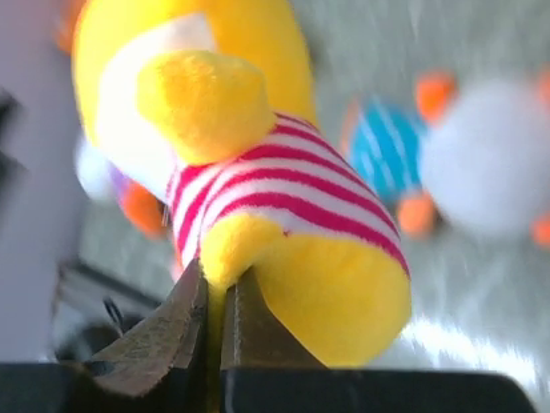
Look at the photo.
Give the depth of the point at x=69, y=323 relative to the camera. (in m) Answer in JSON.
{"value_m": 0.829}

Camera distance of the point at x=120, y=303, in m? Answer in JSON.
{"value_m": 0.745}

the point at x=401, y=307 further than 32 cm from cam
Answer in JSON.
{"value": false}

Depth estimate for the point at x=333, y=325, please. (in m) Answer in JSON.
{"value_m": 0.147}

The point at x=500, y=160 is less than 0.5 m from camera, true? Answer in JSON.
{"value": true}

